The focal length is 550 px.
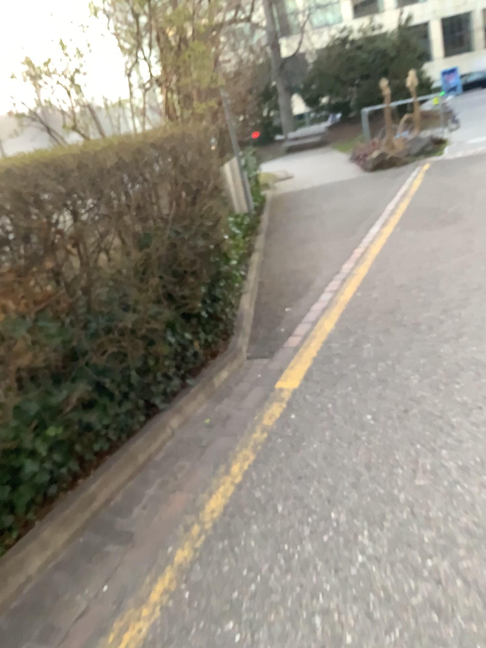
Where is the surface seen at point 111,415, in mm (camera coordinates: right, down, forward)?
(-617, 465, 2586)

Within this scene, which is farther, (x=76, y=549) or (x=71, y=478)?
(x=71, y=478)

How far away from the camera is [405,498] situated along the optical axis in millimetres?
2018

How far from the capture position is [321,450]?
2.44 m

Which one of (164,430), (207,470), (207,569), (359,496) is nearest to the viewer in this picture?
(207,569)

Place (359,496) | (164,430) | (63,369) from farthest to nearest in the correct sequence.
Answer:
(164,430)
(63,369)
(359,496)

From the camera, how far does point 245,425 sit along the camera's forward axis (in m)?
2.82

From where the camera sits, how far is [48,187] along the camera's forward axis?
2.16 metres

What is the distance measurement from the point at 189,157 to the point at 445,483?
2165mm

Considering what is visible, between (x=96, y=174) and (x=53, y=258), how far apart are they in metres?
0.44

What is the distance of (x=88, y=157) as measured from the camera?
2.35 m

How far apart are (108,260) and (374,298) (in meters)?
2.35

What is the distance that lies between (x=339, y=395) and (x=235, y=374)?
746 mm

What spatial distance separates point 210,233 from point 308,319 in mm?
1086

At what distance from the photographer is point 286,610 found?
1.68 m

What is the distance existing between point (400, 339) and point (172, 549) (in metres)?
1.94

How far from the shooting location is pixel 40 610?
192 centimetres

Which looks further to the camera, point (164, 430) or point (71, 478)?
point (164, 430)

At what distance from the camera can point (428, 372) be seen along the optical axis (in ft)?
9.43

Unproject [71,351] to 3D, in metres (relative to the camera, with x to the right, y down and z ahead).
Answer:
(-0.72, 0.15, 2.31)

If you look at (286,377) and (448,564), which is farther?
(286,377)

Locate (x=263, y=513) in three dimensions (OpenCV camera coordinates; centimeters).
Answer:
(8, 77, 213)

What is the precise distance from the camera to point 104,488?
2387 millimetres
